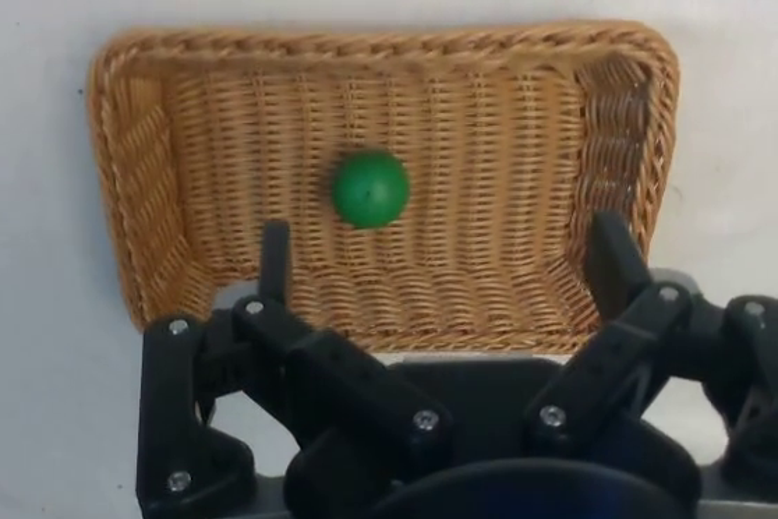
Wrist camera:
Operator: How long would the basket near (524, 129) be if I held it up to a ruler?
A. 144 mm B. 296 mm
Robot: B. 296 mm
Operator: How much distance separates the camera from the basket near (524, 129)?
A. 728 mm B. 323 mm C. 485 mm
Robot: C. 485 mm
